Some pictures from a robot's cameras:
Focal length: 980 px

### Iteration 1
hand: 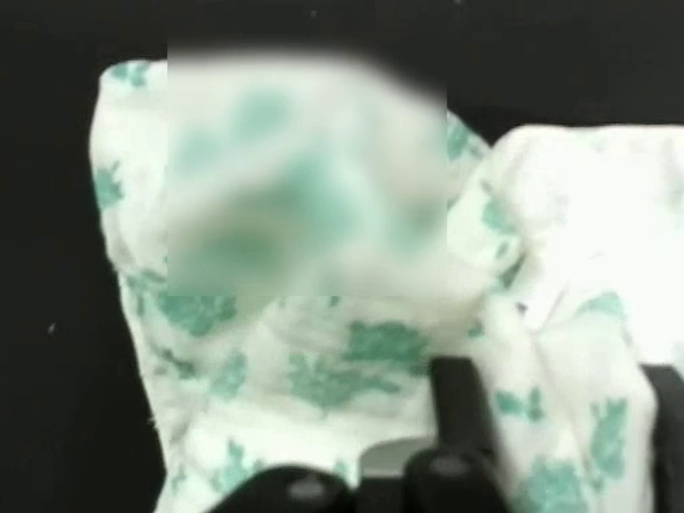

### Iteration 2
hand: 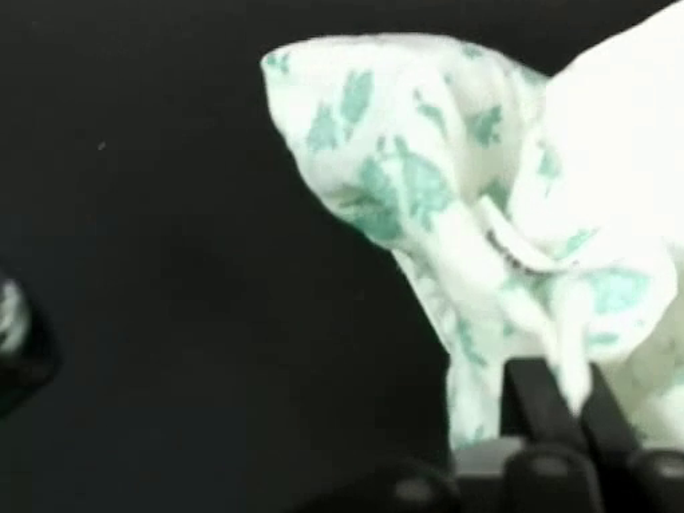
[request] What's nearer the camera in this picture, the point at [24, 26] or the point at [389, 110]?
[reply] The point at [389, 110].
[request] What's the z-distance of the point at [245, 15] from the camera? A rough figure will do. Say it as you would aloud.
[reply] Ten inches.
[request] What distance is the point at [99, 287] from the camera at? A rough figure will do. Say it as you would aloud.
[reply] Twelve inches.
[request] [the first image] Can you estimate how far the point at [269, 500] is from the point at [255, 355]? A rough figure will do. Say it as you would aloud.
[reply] Three inches.
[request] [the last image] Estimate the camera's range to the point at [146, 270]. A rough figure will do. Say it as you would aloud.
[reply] Twelve inches.
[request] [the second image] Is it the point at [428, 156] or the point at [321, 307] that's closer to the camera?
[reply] The point at [428, 156].
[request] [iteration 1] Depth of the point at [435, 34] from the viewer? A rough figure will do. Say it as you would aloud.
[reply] Seven inches.
